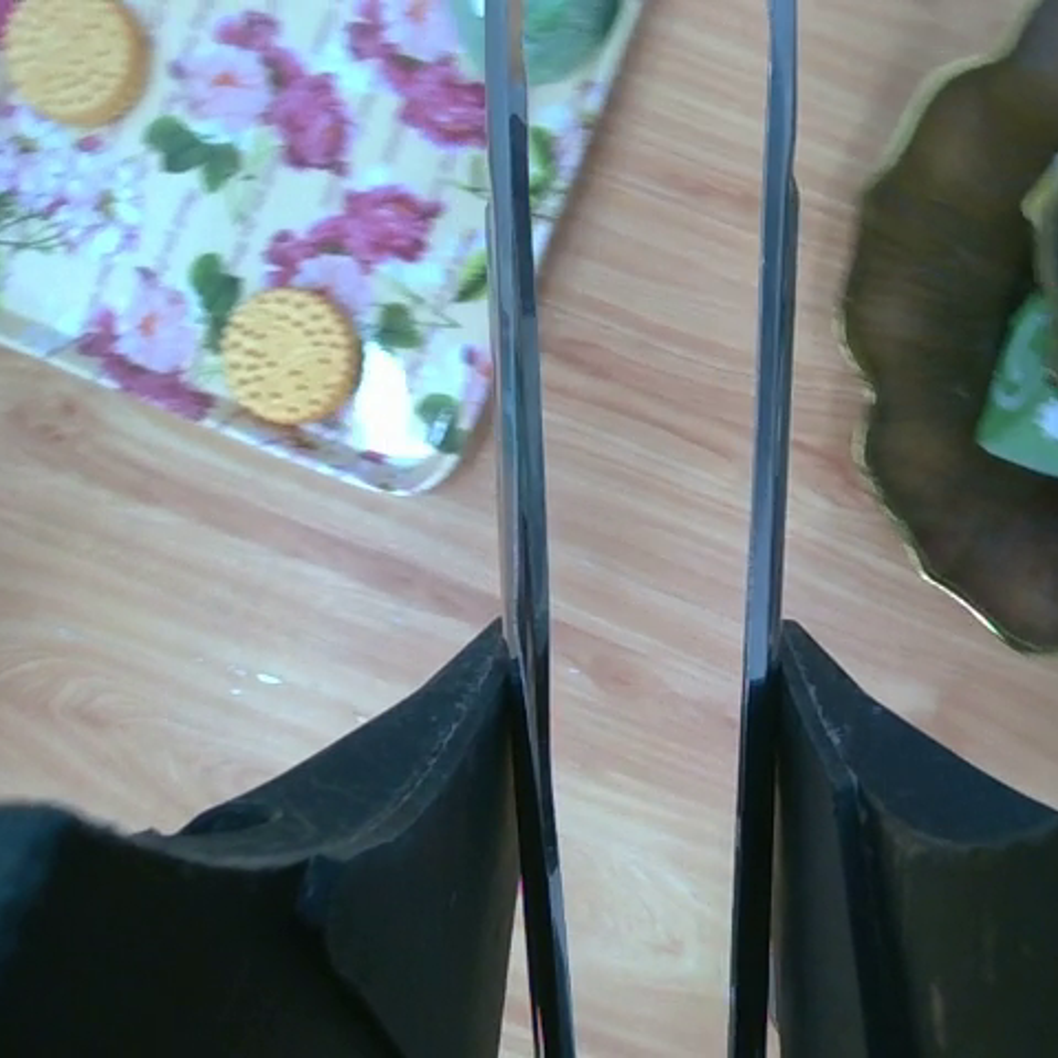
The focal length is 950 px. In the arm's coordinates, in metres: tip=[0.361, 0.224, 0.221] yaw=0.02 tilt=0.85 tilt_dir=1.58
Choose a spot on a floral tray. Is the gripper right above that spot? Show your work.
Floral tray: pixel (285, 175)
Where the gripper would land: (630, 559)
Offset right in the image ≈ -0.124 m
Offset up in the image ≈ 0.141 m
Image right, in the arm's axes = (cos(yaw), sin(yaw)) = (cos(0.02), sin(0.02)) = (1.000, 0.020)
Image up, in the arm's axes = (-sin(yaw), cos(yaw)) = (-0.020, 1.000)
Move = offset right × image right + offset up × image up = -0.124 × (1.000, 0.020) + 0.141 × (-0.020, 1.000) = (-0.127, 0.139) m
New position = tip + move = (0.361, 0.224) + (-0.127, 0.139) = (0.234, 0.363) m
Length of the move = √((-0.127)² + 0.139²) = 0.188 m
Lined up (within 0.02 m)? 0.188 ≥ 0.02, so no
